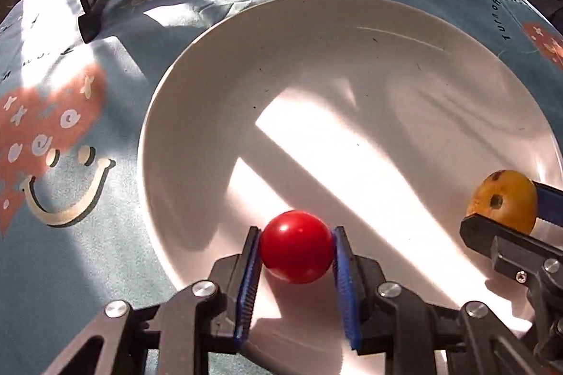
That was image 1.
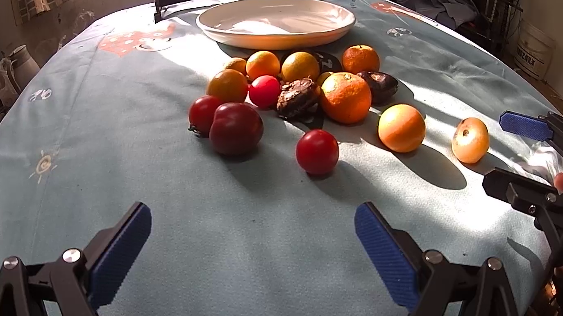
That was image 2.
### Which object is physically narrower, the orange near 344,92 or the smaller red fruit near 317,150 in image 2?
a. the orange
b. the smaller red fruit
b.

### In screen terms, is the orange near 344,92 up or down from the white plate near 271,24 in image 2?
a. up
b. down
b.

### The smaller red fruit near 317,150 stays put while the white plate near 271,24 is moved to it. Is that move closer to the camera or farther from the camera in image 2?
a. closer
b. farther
a.

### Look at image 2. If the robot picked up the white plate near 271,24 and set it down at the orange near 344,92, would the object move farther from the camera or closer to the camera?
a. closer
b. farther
a.

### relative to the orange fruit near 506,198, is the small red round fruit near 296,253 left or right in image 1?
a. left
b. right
a.

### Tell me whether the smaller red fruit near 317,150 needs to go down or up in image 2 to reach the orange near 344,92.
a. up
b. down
a.

